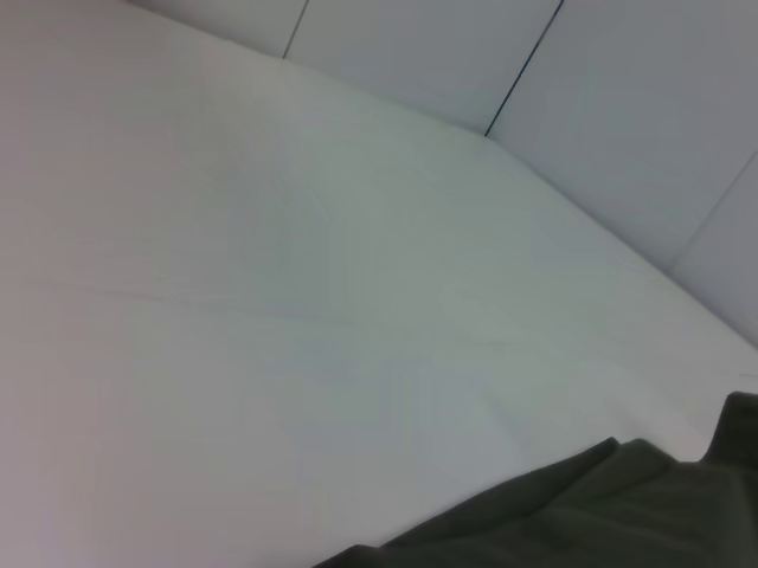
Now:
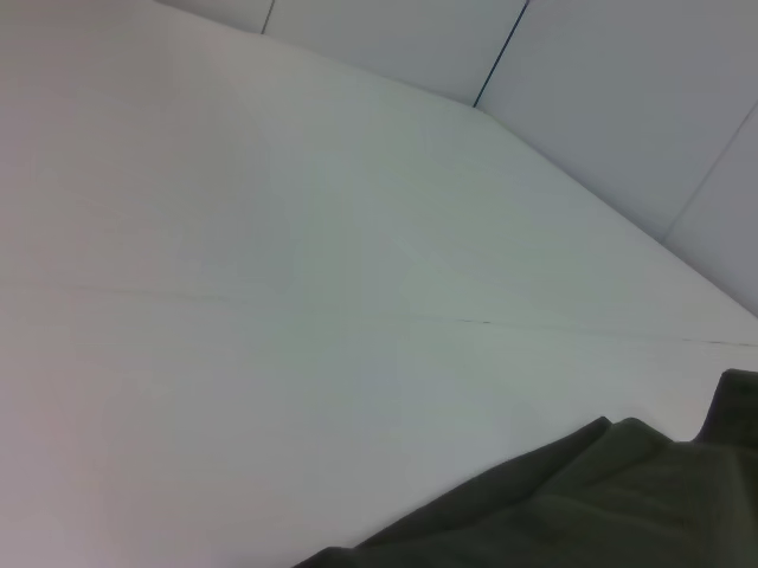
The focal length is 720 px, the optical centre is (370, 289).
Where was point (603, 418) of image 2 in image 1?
[612, 439]
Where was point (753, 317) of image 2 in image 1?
[757, 350]
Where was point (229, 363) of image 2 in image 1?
[257, 370]
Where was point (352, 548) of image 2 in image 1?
[377, 547]
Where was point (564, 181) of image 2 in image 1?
[573, 211]
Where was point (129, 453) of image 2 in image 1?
[168, 449]
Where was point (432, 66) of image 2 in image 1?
[447, 95]
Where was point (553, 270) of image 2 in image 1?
[563, 296]
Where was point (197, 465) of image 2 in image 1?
[230, 463]
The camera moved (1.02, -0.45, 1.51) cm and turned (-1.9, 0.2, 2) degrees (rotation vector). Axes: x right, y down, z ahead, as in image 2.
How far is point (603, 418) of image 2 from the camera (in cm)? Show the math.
In image 1: (612, 439)
Lens distortion: small
Without the rotation = (612, 439) rotated by (1.9, -0.2, -2) degrees = (612, 406)
Disparity in y = 406 - 418 = -12 px
Pixels from centre = 406 - 289 = 117 px
Depth = (focal length * move down - pixels from centre * move ahead) / disparity = (720 * (-0.45) - 117 * 1.51) / (-12) = (-324 - 176.67) / (-12) = -500.67 / (-12) = 41.7 cm
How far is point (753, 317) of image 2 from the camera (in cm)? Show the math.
In image 1: (757, 350)
Lens distortion: small
Without the rotation = (757, 350) rotated by (1.9, -0.2, -2) degrees = (754, 312)
Disparity in y = 312 - 317 = -5 px, too small to triangulate
Depth ~ 79.3 cm
